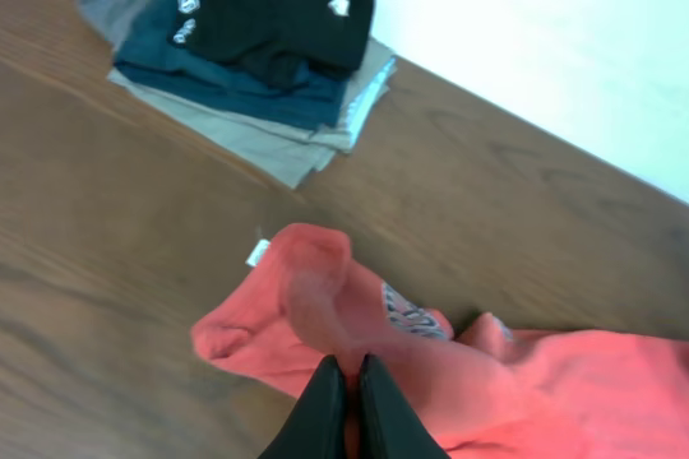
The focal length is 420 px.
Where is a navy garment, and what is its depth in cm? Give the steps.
Location: (155, 64)
Edges: (130, 29), (333, 125)
Apparent size = √((333 − 130)² + (125 − 29)²) = 225 px
Actual size ≈ 24.6 cm
Distance from the camera = focal length × actual size ÷ apparent size = 420 × 24.6 ÷ 225 = 45.9 cm
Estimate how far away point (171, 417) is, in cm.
33.9
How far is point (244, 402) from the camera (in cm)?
36.1
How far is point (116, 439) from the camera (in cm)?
32.1
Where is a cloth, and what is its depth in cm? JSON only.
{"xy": [592, 394], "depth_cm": 46.5}
